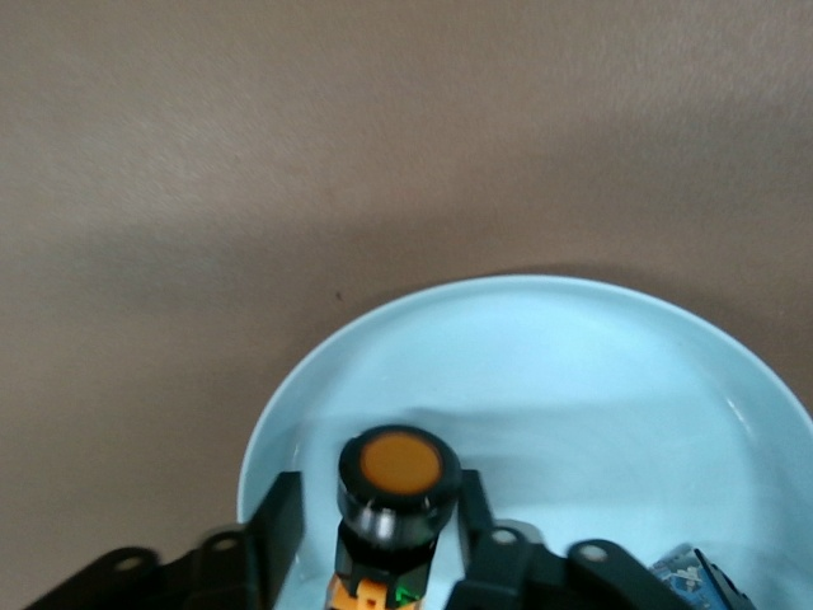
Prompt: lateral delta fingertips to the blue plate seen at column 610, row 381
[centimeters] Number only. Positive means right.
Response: 6.9

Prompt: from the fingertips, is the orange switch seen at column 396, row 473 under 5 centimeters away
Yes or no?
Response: Yes.

